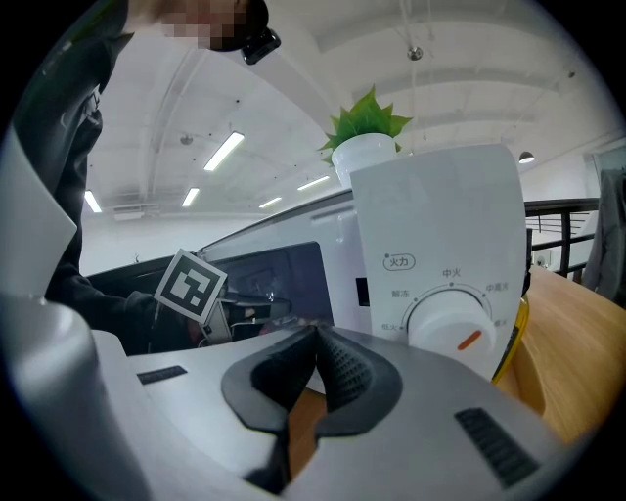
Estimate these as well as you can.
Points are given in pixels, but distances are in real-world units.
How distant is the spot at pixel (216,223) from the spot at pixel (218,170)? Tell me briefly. Roughly 249 cm.
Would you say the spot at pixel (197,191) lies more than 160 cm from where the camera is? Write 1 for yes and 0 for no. 1
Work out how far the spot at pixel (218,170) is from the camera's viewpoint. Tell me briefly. Estimated at 373 cm.
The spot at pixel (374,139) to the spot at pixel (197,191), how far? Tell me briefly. Approximately 476 cm.
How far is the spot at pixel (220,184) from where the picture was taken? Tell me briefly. Looks like 445 cm.
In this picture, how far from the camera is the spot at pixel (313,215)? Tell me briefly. Depth: 12 cm.
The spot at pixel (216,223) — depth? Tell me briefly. Roughly 549 cm.
